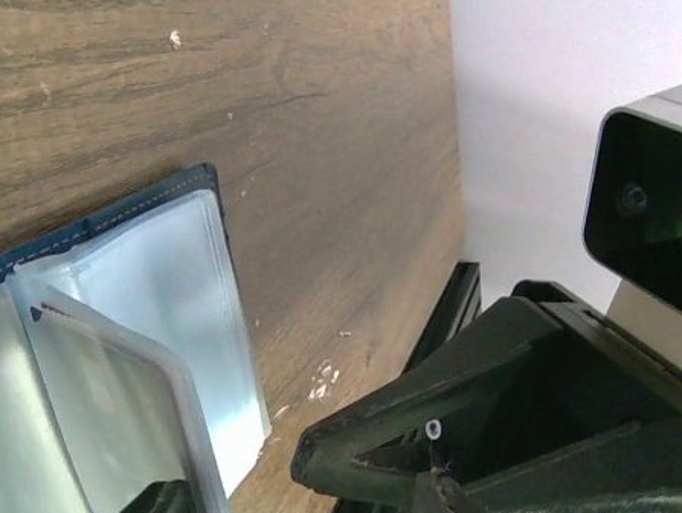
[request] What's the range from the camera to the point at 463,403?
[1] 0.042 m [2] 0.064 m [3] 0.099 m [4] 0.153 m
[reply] 4
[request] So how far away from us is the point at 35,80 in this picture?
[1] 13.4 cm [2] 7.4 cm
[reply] 1
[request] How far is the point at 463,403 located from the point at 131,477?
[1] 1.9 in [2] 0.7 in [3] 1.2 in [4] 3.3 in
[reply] 4
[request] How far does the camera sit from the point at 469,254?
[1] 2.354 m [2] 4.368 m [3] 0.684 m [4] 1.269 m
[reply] 3
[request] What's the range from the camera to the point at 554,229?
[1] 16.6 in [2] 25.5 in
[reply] 2
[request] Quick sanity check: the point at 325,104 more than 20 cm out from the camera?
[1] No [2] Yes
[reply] 2
